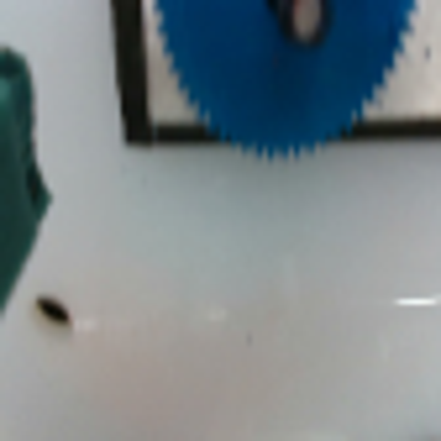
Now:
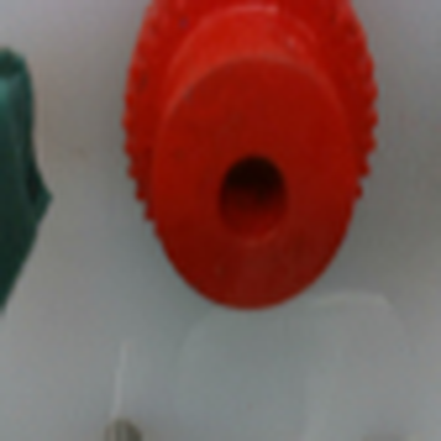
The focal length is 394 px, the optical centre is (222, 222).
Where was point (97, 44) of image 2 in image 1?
out of view
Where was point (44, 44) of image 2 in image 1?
out of view
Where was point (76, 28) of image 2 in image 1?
out of view
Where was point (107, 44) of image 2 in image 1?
out of view
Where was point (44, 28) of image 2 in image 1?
out of view
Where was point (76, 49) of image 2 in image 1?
out of view
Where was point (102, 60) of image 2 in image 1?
out of view
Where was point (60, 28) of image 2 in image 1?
out of view
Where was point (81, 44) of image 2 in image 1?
out of view
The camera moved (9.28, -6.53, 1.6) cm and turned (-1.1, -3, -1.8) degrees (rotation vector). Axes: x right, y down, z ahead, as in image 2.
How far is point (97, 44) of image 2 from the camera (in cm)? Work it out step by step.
Same point in image 1: out of view, so can't triangulate
Depth ≈ 16.4 cm
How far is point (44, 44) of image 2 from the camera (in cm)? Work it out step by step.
Same point in image 1: out of view, so can't triangulate
Depth ≈ 16.6 cm
